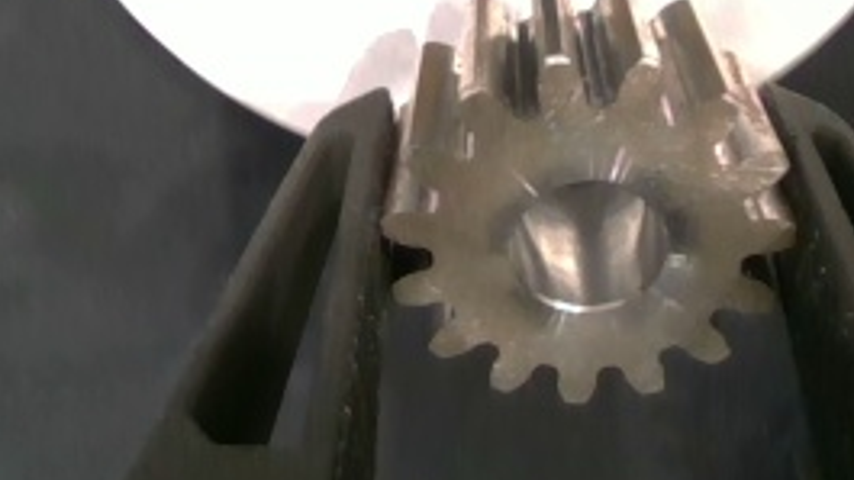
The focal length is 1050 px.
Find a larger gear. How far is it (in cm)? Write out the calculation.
Location: (594, 165)
Endpoints: (400, 152), (790, 225)
Apparent size = sqrt((790 - 400)^2 + (225 - 152)^2) = 397 px
Real size ≈ 3.9 cm
Distance = focal length * real size / apparent size = 1050 * 3.9 / 397 = 10.3 cm
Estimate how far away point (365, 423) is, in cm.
8.7
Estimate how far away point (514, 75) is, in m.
0.106
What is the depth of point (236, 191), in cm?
17.6
